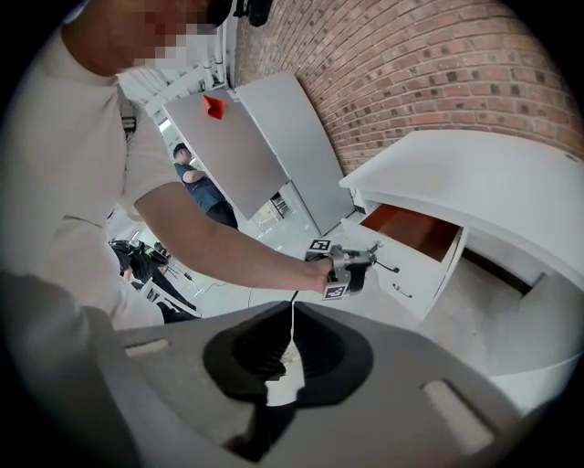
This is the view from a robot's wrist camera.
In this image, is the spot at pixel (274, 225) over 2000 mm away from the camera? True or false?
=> True.
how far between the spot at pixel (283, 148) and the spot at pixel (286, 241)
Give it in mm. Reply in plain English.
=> The spot at pixel (286, 241) lies at a distance from the spot at pixel (283, 148) of about 1113 mm.
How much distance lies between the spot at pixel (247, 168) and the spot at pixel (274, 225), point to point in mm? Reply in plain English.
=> A straight line from the spot at pixel (247, 168) to the spot at pixel (274, 225) would be 1572 mm long.
